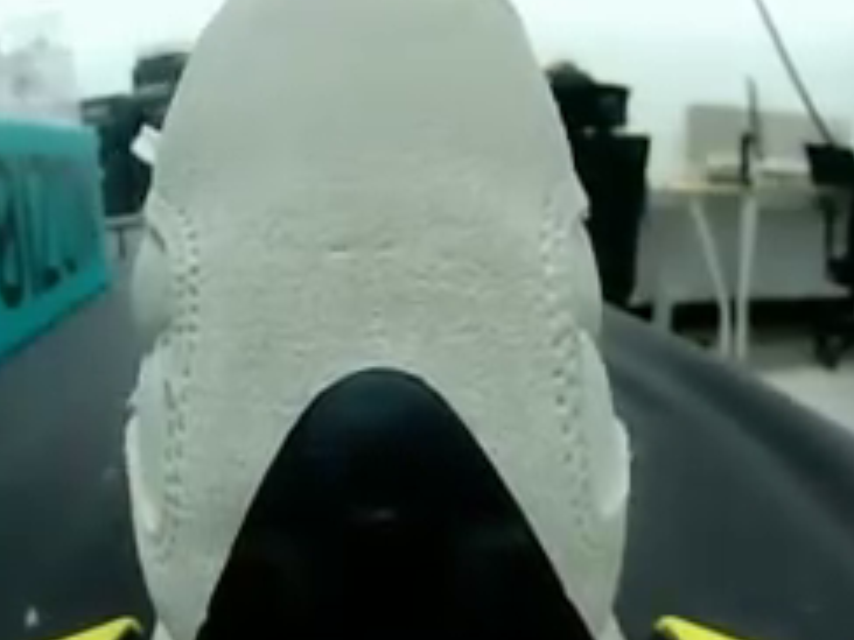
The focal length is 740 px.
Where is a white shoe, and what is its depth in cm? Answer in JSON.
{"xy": [365, 197], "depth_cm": 9.1}
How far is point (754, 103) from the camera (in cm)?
298.2
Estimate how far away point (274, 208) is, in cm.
9.1
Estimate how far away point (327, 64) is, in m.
0.093
